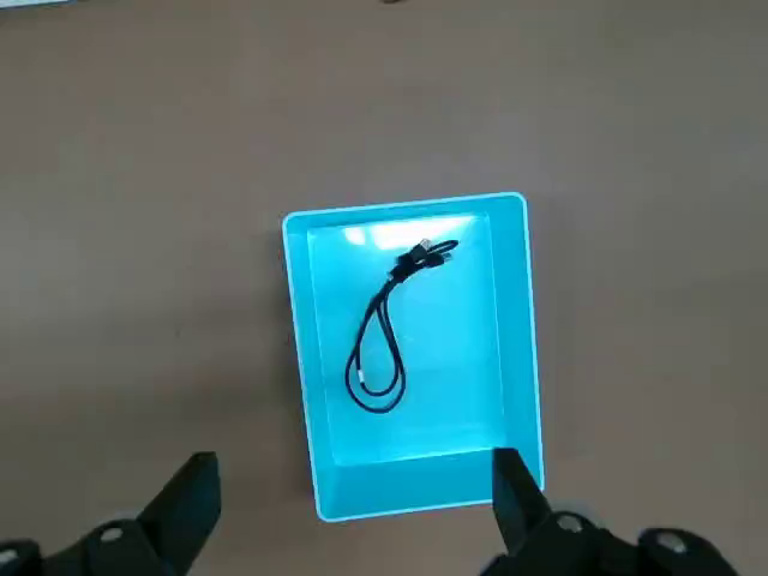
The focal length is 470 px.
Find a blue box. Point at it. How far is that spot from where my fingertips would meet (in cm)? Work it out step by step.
Where the fingertips would meet: at (360, 452), depth ≈ 15.6 cm
Blue box: at (462, 315), depth ≈ 56.8 cm
Ahead = object depth - fingertip depth = 56.8 - 15.6 = 41.2 cm
Right of the fingertips ≈ 10.2 cm
Down from the fingertips ≈ -2.4 cm
Straight-line distance = √(ahead² + right² + down²) = √(41.2² + 10.2² + (-2.4)²) = 42.5 cm
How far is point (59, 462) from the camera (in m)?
0.563
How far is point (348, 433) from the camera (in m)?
0.575
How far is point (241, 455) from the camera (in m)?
0.573
